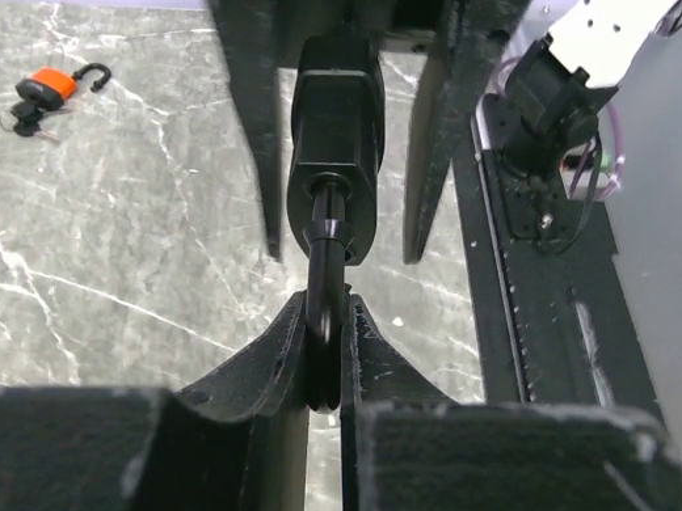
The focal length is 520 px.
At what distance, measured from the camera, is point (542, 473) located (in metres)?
0.031

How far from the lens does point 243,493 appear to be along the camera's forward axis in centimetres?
5.5

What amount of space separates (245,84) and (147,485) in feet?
0.446

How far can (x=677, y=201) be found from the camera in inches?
21.92

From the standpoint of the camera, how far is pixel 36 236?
49.0 centimetres

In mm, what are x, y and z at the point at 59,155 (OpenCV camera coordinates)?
(-294, -105, 536)

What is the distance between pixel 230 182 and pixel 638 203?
441mm

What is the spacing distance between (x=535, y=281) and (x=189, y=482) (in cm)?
50.2

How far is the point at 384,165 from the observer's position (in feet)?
1.827

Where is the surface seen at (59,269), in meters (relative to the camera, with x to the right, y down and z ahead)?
(-0.259, 0.013, 0.475)

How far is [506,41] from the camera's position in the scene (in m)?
0.145

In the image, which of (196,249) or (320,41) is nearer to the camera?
(320,41)

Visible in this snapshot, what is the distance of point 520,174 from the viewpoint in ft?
1.789

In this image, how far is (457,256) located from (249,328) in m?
0.212

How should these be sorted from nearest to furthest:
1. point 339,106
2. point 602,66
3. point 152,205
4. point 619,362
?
1. point 339,106
2. point 602,66
3. point 619,362
4. point 152,205

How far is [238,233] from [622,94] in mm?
507

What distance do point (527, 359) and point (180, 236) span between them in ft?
1.134

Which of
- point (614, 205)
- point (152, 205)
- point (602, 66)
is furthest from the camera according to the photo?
point (614, 205)

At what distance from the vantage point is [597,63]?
0.414 metres

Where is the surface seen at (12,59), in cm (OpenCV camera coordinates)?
(-38.3, -22.9, 59.5)

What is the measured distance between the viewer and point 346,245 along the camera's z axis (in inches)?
5.02

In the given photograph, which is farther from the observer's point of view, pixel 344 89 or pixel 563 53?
pixel 563 53

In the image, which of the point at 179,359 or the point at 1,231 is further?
the point at 1,231
